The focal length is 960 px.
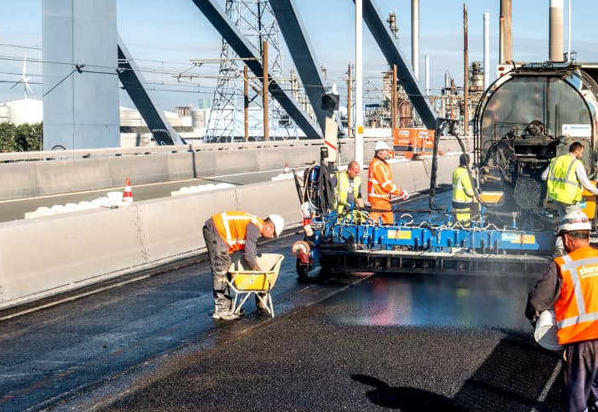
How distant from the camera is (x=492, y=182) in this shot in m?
14.6

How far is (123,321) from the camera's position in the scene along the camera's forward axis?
1075 cm

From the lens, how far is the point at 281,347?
31.1 ft

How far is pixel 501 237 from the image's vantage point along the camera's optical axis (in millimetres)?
12386

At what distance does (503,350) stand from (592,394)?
336 cm

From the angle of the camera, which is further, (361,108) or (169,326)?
(361,108)

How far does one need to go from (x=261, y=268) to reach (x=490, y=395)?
13.1 feet

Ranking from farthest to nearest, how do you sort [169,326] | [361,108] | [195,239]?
[361,108] > [195,239] > [169,326]

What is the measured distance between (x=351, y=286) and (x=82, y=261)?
3.69m

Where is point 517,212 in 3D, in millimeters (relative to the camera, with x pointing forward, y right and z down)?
(14048, 3248, 93)

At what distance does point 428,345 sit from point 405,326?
0.91 metres

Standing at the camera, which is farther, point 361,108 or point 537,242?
point 361,108

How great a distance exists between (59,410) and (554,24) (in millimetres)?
59162

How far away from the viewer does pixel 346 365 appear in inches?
343

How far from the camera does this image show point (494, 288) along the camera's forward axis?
12.6 m

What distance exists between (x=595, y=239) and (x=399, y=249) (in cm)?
263

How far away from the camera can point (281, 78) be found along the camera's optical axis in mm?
61067

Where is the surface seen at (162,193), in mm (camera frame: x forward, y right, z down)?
(27519, -3892, -369)

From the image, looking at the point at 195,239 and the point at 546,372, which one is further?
the point at 195,239

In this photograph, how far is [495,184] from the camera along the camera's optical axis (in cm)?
1459

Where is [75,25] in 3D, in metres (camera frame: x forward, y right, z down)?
(27.65, -6.39, -5.17)

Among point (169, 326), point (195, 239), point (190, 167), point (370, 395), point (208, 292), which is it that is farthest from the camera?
point (190, 167)

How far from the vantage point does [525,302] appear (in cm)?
1167
